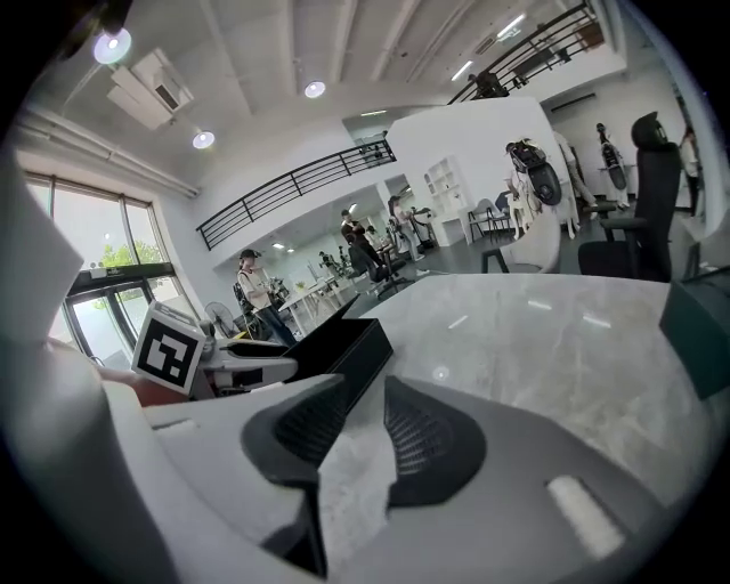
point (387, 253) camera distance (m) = 2.35
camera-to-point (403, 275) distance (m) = 3.38
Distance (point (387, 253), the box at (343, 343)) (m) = 2.06
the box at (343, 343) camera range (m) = 0.43
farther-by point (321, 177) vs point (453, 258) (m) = 1.35
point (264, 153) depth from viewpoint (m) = 3.68
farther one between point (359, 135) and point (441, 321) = point (359, 135)
